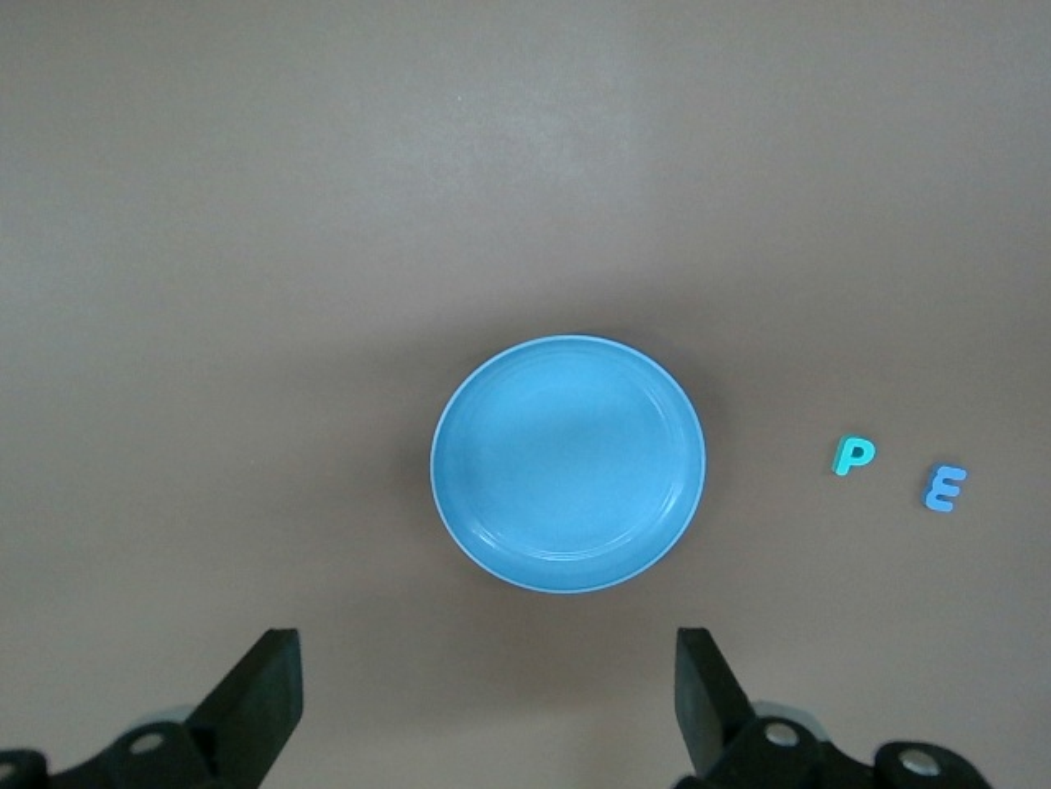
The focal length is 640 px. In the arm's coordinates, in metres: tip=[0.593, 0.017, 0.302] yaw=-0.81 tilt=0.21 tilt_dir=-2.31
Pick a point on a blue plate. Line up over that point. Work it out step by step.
Blue plate: at (567, 452)
Where the gripper would land: (508, 366)
Offset right in the picture ≈ 0.041 m
Offset up in the picture ≈ -0.068 m
Picture right, in the arm's axes = (cos(yaw), sin(yaw)) = (cos(-0.81), sin(-0.81)) = (0.689, -0.724)
Picture up, in the arm's axes = (-sin(yaw), cos(yaw)) = (0.724, 0.689)
Move = offset right * picture right + offset up * picture up = 0.041 * (0.689, -0.724) + (-0.068) * (0.724, 0.689) = (-0.021, -0.077) m
New position = tip + move = (0.593, 0.017) + (-0.021, -0.077) = (0.572, -0.060) m
Distance to move = sqrt((-0.021)^2 + (-0.077)^2) = 0.080 m
Lined up before the move (within 0.02 m)? 0.080 >= 0.02, so no
